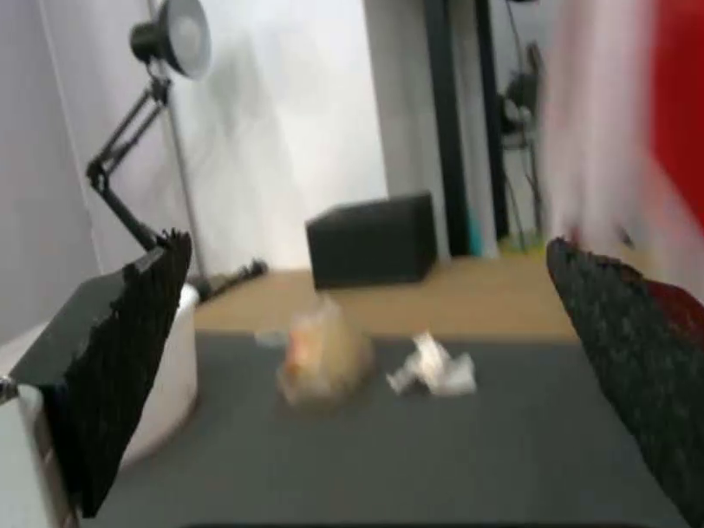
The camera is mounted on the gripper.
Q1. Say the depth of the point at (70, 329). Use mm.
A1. 80 millimeters

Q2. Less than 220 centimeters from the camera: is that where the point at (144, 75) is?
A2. Yep

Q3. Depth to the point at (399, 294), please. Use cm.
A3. 66.6 centimeters

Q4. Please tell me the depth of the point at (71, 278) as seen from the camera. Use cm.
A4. 114.2 centimeters

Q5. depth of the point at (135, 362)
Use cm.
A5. 9.3 centimeters

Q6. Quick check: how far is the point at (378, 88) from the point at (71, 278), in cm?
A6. 95.0 centimeters

